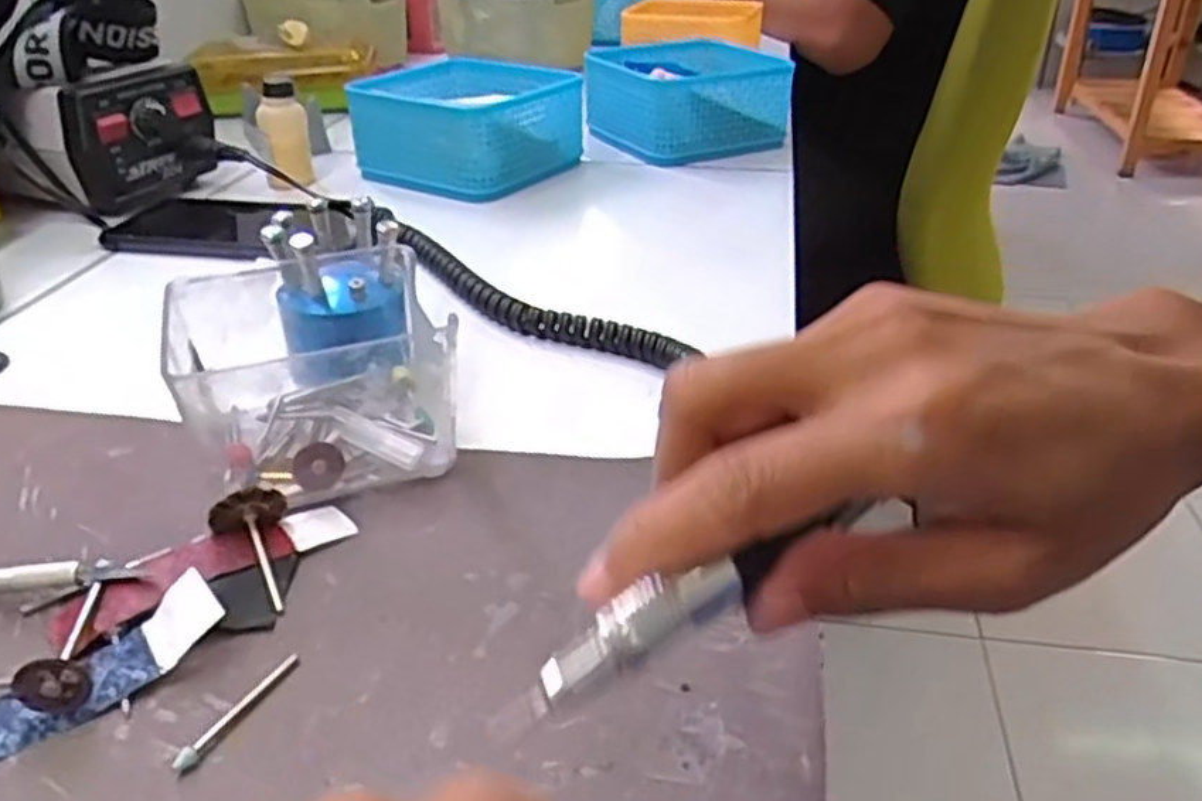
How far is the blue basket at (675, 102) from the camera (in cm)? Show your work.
Endpoints: (585, 106), (790, 98)
True size ≈ 16.5 cm
Apparent size = √((790 − 585)² + (106 − 98)²) = 205 px
Focal length ≈ 910 px
Distance from the camera = focal length × true size / apparent size = 910 × 16.5 / 205 = 73.2 cm
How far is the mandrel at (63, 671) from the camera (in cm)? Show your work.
Endpoints: (106, 583), (13, 694)
True size ≈ 4.1 cm
Apparent size = √((106 − 13)² + (694 − 583)²) = 145 px
Distance from the camera = focal length × true size / apparent size = 910 × 4.1 / 145 = 25.7 cm
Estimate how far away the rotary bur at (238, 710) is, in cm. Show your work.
Endpoints: (173, 772), (294, 654)
True size ≈ 4.5 cm
Apparent size = √((294 − 173)² + (772 − 654)²) = 169 px
Distance from the camera = focal length × true size / apparent size = 910 × 4.5 / 169 = 24.2 cm
